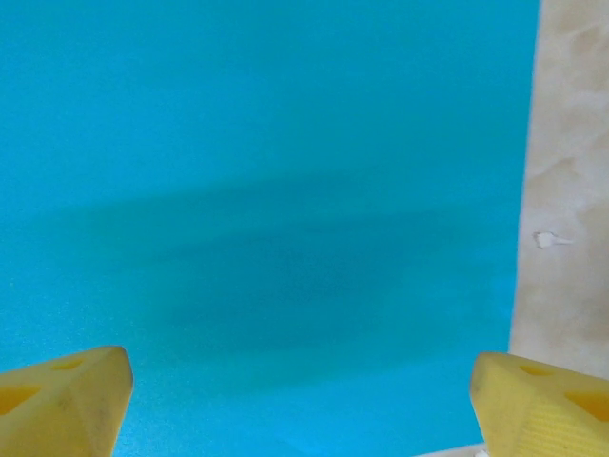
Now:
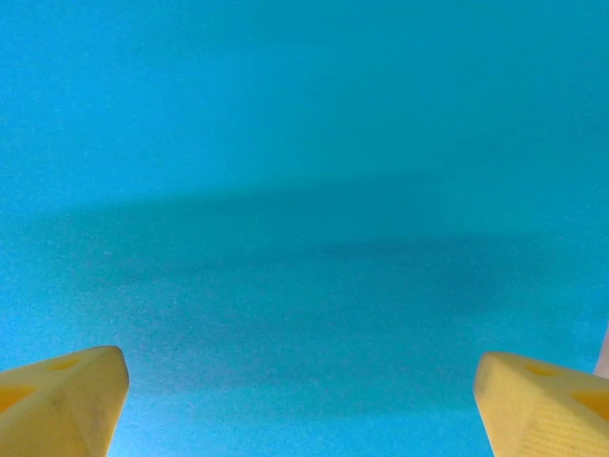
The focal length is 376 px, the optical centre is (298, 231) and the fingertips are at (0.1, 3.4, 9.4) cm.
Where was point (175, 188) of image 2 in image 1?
[175, 183]
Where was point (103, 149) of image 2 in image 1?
[116, 154]
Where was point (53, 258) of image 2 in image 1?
[75, 247]
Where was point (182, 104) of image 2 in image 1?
[179, 115]
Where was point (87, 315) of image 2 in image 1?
[100, 298]
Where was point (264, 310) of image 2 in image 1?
[250, 282]
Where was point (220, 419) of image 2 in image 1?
[215, 388]
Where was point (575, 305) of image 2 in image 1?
[488, 264]
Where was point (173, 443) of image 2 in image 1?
[175, 416]
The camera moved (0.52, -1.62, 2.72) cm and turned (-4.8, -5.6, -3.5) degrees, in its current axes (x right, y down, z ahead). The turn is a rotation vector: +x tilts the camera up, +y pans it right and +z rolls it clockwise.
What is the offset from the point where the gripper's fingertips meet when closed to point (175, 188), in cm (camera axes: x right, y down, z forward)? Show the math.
Same point in image 1: (175, 183)
Lens distortion: small
With the camera's turn undone = (175, 183) rotated by (4.8, 5.6, 3.5) degrees = (217, 146)
Shift in x = 217 - 175 = 42 px
Pixels from centre = 217 - 298 = -81 px
Depth = (focal length * move right - pixels from centre * move ahead) / shift = (376 * 0.52 - (-81) * 2.72) / 42 = (195.52 - (-220.32)) / 42 = 415.84 / 42 = 9.9 cm
Right of the camera = (x - centre x) * depth / focal length = (175 - 298) * 9.9 / 376 = -3.2 cm
Down from the camera = (y - centre y) * depth / focal length = (188 - 231) * 9.9 / 376 = -1.1 cm
Offset = (right, down, depth) - fingertips = (-3.2, -1.1, 9.9) - (0.1, 3.4, 9.4) = (-3.3, -4.5, 0.5) cm
If I closed now, would that point be between the fingertips? no
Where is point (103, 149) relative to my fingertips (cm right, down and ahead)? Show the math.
Same point in image 1: (116, 154)
Lens distortion: small
With the camera's turn undone = (116, 154) rotated by (4.8, 5.6, 3.5) degrees = (162, 115)
Shift in x = 162 - 103 = 59 px
Pixels from centre = 162 - 298 = -136 px
Depth = (focal length * move right - pixels from centre * move ahead) / shift = (376 * 0.52 - (-136) * 2.72) / 59 = (195.52 - (-369.92)) / 59 = 565.44 / 59 = 9.6 cm
Right of the camera = (x - centre x) * depth / focal length = (103 - 298) * 9.6 / 376 = -5.0 cm
Down from the camera = (y - centre y) * depth / focal length = (149 - 231) * 9.6 / 376 = -2.1 cm
Offset = (right, down, depth) - fingertips = (-5.0, -2.1, 9.6) - (0.1, 3.4, 9.4) = (-5.1, -5.5, 0.2) cm
If I closed now, would that point be between the fingertips? no
